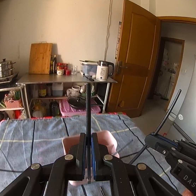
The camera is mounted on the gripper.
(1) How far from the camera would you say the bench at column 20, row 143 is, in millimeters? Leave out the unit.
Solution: 345
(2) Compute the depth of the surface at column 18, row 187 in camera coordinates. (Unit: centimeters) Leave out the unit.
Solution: 3.5
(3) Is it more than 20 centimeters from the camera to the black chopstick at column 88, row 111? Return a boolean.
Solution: False
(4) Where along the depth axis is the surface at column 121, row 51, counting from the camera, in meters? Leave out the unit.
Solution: 1.336
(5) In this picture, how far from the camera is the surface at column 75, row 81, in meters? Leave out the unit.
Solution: 1.189
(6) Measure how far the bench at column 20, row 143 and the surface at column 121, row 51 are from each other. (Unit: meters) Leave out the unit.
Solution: 1.431
